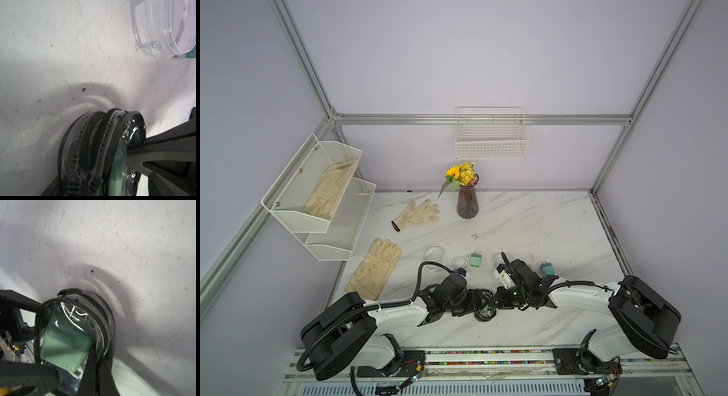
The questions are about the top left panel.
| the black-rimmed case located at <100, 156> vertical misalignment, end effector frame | Up: 3.0 cm. |
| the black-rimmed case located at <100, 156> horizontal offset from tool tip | Left: 0.6 cm. |
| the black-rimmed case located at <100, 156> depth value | 7.5 cm. |
